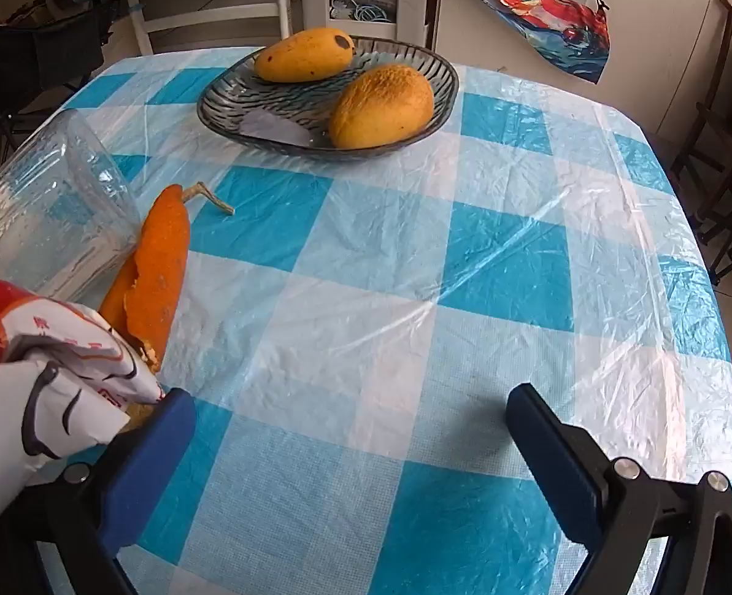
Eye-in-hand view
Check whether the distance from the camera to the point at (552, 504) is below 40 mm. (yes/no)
no
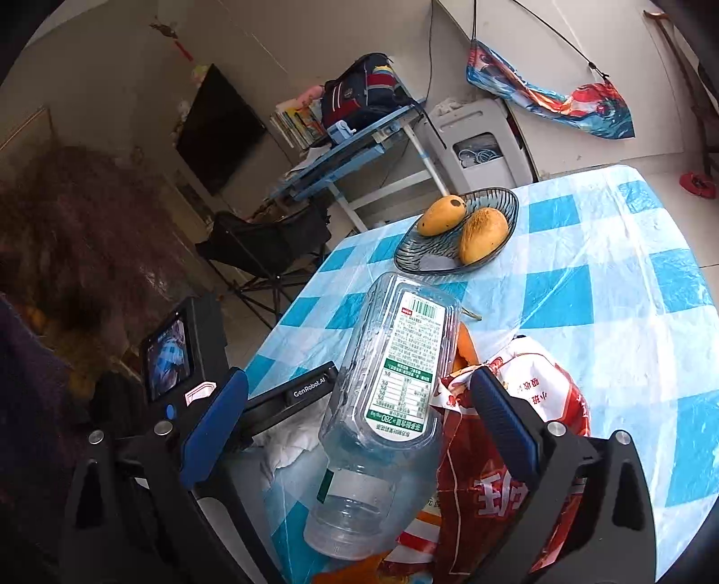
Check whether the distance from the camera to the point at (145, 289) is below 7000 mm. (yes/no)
yes
